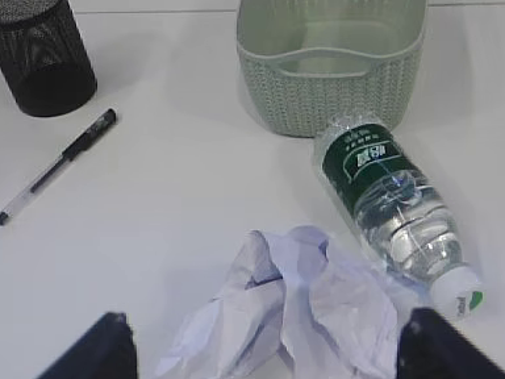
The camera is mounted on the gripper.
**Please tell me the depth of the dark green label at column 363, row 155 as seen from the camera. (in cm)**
45.6

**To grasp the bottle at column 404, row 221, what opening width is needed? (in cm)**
5.8

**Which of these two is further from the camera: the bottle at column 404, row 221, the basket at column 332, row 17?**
basket

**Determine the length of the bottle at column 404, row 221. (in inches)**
6.6

